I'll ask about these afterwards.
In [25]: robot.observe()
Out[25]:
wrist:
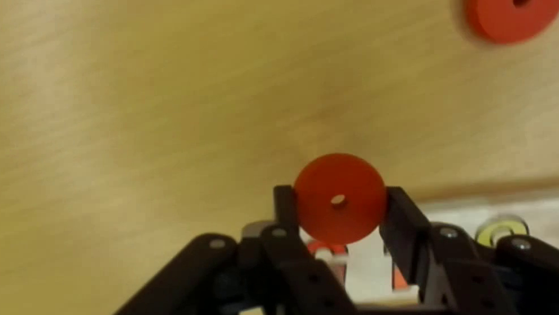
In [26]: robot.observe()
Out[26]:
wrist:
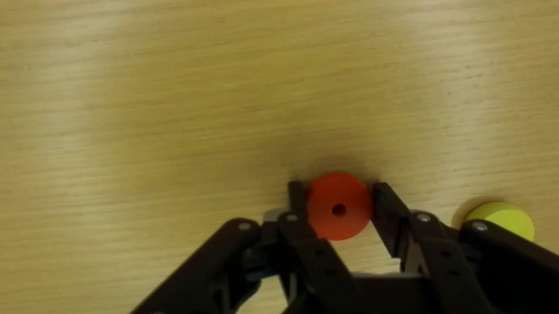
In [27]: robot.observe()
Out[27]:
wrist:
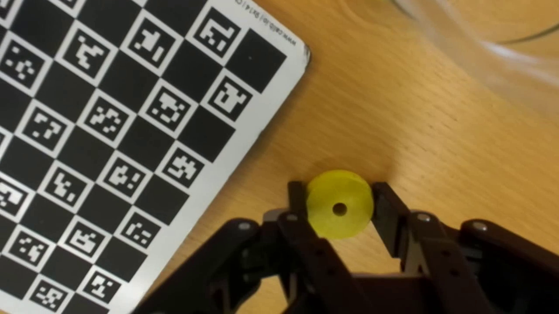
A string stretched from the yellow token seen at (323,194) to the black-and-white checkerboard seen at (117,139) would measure 3.9 inches.
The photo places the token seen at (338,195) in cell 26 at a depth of 6.1 inches.
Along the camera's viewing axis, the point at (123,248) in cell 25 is 8.7 inches out.
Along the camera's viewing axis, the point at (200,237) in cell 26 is 6.9 inches out.
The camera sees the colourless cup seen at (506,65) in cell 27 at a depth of 5.9 inches.
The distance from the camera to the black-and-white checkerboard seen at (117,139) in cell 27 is 5.8 inches.
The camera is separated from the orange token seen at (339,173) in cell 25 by 6.2 inches.
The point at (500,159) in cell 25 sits 8.2 inches from the camera.
